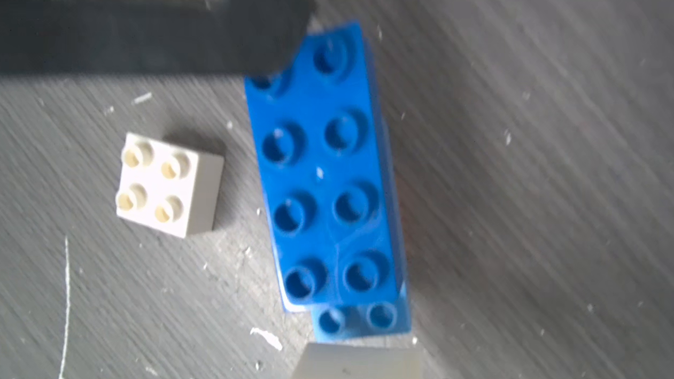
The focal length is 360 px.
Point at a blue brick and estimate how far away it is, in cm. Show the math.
Pixel: (348, 322)
Edges: (313, 323), (409, 307)
Size in the image = sqrt((409 - 313)^2 + (323 - 307)^2) = 97 px
True size: about 2.7 cm
Depth = focal length * true size / size in the image = 360 * 2.7 / 97 = 10.0 cm
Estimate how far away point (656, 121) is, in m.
0.125
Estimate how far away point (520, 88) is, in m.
0.130
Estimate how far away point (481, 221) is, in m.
0.138
